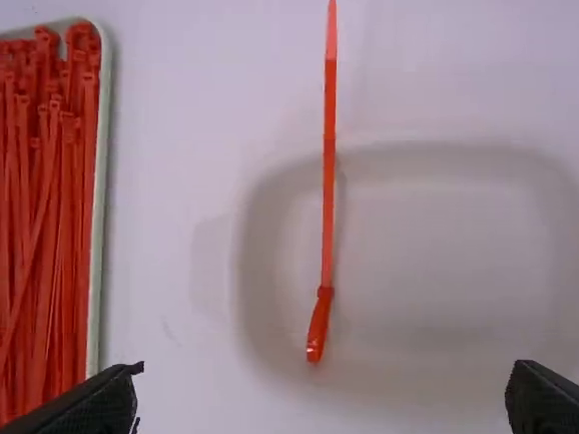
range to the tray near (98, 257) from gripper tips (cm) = 25
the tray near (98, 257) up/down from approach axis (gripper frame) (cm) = 6 down
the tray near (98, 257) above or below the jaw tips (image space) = above
